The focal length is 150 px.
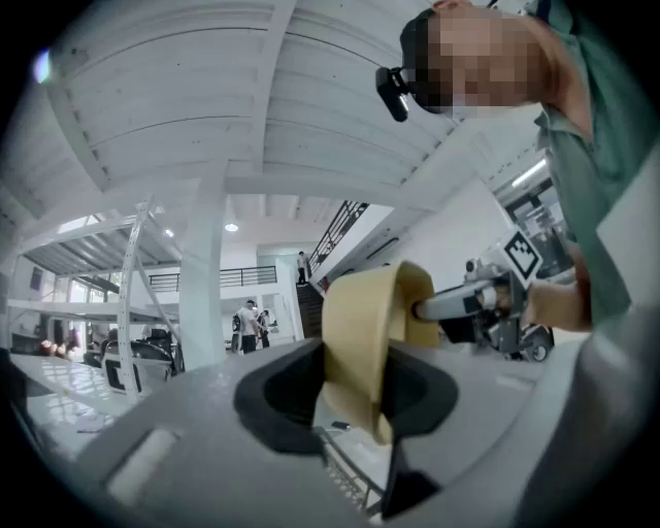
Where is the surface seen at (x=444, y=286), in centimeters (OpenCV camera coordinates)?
(215.6, 45.0, 270.3)

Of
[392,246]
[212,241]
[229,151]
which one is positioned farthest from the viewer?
[392,246]

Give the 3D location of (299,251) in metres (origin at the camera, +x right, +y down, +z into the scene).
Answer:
(-1.583, -0.541, 6.698)

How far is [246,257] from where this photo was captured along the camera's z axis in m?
5.63

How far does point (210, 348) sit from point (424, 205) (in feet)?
10.41

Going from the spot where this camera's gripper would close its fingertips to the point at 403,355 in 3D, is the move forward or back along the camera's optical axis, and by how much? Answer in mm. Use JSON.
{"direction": "back", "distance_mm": 40}

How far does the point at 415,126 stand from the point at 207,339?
256.6cm

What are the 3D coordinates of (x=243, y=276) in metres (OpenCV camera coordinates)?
(-3.491, 0.513, 5.415)

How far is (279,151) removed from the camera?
4.339ft

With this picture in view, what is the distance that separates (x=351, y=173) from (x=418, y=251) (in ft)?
7.70

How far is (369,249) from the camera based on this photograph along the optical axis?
13.834 ft

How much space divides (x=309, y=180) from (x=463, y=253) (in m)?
2.81

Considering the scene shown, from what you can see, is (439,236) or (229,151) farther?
(439,236)

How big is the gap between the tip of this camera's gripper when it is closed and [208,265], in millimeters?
1152

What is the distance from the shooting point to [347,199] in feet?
6.28

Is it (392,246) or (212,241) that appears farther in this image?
(392,246)

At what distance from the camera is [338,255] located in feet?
13.61

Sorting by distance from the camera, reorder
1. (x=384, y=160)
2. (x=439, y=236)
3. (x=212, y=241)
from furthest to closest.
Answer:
(x=439, y=236), (x=384, y=160), (x=212, y=241)

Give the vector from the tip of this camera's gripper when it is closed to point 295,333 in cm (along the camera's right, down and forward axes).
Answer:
(-78.8, 130.8, 270.7)

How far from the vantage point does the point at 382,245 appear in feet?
12.88

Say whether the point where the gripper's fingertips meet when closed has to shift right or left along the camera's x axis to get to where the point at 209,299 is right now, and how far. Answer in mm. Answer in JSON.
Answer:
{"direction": "left", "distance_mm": 819}

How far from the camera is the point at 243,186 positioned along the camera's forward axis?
1329 mm

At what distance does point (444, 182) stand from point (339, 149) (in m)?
1.87

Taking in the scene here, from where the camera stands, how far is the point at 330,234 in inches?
196.96

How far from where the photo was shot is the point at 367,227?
3035 mm

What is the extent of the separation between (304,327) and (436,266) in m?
2.87

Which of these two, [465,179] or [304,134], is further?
[465,179]
